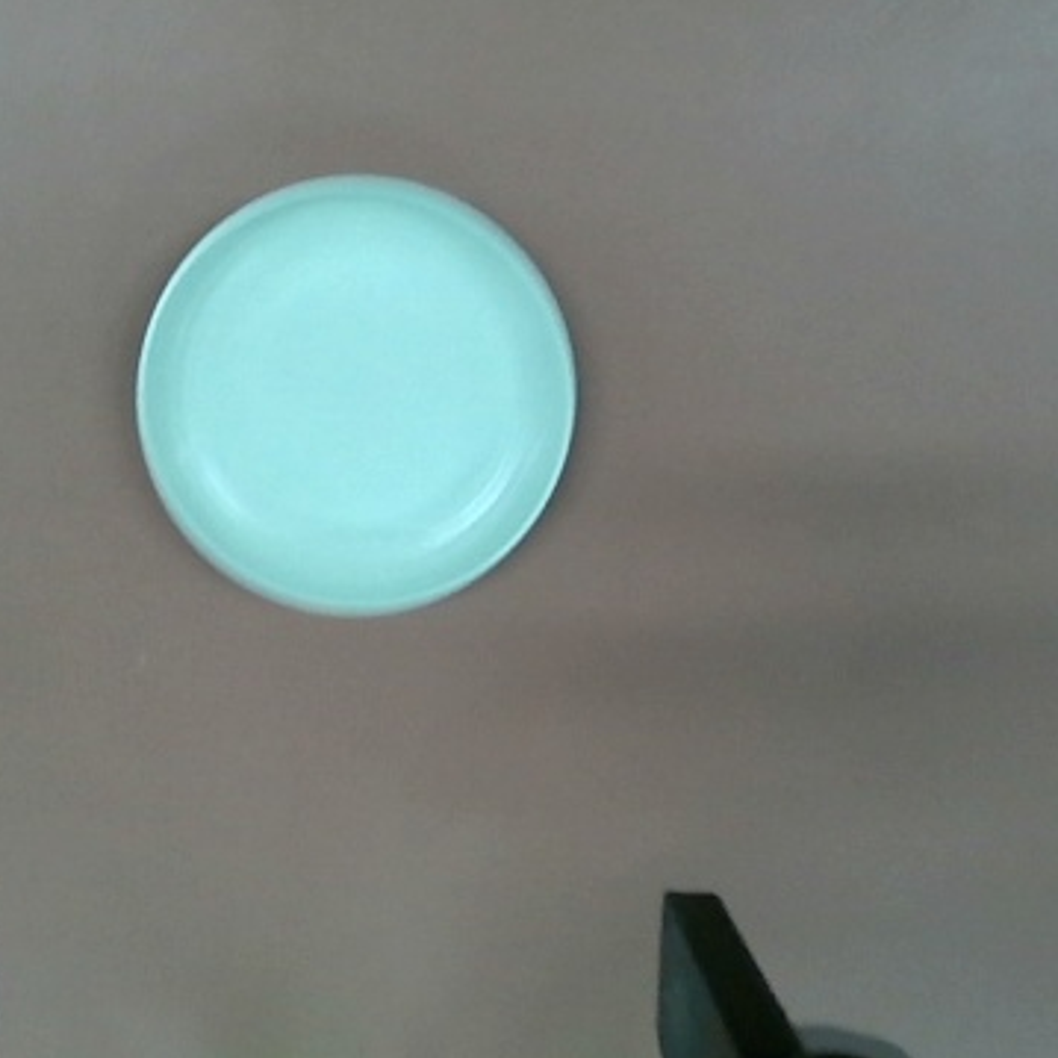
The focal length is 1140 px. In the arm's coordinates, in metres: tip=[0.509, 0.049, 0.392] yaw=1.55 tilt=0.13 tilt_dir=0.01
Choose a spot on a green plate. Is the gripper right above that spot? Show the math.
Green plate: pixel (361, 393)
Where the gripper would land: (376, 429)
Error right in the picture ≈ -0.007 m
Error up in the picture ≈ 0.017 m
Picture right, in the arm's axes = (cos(yaw), sin(yaw)) = (cos(1.55), sin(1.55)) = (0.021, 1.000)
Picture up, in the arm's axes = (-sin(yaw), cos(yaw)) = (-1.000, 0.021)
Move = error right × picture right + error up × picture up = -0.007 × (0.021, 1.000) + 0.017 × (-1.000, 0.021) = (-0.017, -0.007) m
New position = tip + move = (0.509, 0.049) + (-0.017, -0.007) = (0.492, 0.042) m
Length of the move = √((-0.017)² + (-0.007)²) = 0.018 m
Lined up (within 0.02 m)? 0.018 < 0.02, so yes
